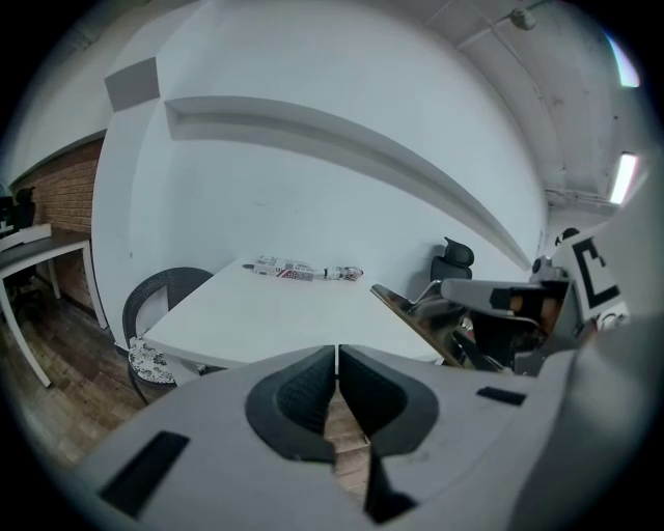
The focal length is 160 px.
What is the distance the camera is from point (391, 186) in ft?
2.654

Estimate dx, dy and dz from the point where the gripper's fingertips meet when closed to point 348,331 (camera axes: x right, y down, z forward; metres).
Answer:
(0.030, 0.114, 0.270)

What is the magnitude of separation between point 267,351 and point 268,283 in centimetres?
32.3

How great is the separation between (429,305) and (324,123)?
2.718 feet

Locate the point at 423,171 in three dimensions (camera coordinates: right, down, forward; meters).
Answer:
(0.548, -0.571, 0.786)

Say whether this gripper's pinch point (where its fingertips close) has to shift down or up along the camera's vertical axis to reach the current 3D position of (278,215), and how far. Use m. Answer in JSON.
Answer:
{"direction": "up", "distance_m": 0.299}

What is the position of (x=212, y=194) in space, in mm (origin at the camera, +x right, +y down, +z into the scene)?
(-579, -343, 602)

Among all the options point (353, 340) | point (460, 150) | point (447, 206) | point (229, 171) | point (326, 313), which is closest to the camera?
point (353, 340)

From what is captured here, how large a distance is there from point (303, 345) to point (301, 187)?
686 mm

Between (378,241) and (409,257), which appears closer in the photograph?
(378,241)

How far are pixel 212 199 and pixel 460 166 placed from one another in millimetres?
1410

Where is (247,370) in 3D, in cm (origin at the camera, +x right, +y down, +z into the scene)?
(-4.5, 5.5, 6.7)

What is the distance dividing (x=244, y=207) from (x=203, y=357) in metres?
0.667

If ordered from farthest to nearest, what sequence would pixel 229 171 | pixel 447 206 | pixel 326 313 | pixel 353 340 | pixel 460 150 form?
1. pixel 447 206
2. pixel 460 150
3. pixel 229 171
4. pixel 326 313
5. pixel 353 340

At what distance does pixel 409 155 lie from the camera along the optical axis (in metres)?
0.667

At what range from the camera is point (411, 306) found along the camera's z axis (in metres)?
0.183

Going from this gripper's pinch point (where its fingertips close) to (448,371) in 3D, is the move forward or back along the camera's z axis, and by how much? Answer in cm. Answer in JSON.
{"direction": "back", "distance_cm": 5.1}

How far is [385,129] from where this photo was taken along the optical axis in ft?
1.854

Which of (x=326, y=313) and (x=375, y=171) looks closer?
(x=326, y=313)

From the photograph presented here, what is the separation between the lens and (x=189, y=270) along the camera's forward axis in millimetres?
639

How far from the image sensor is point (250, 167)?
0.617 m

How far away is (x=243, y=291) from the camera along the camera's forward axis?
1.450 ft

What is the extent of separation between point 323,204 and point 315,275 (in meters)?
0.354

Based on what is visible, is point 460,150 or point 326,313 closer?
point 326,313

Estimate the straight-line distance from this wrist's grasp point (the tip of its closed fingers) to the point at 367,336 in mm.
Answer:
302

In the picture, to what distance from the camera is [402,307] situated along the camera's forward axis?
187mm

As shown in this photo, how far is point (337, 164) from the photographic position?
710 millimetres
